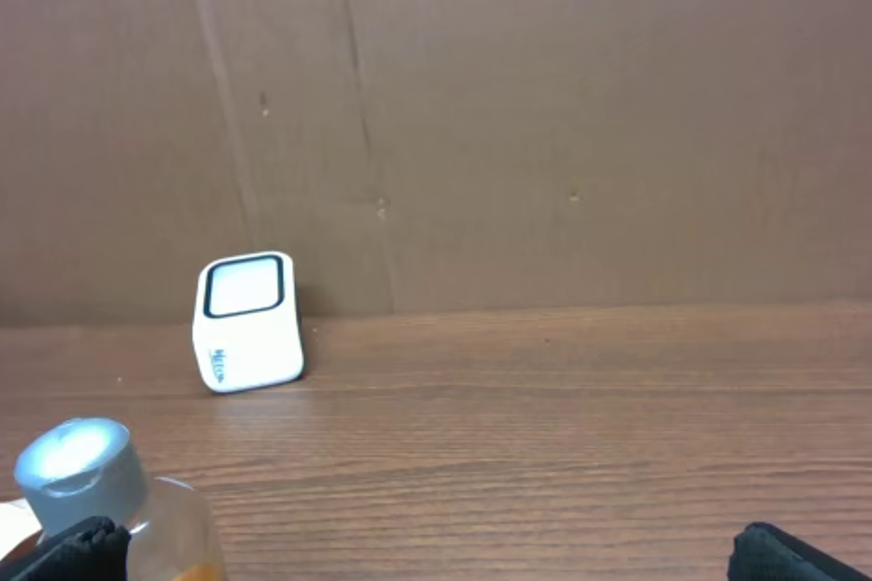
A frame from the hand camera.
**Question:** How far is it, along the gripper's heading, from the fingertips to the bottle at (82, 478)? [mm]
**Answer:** About 66mm along the axis.

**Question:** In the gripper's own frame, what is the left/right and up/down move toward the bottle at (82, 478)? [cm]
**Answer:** Shift 10.5cm left and 3.9cm down.

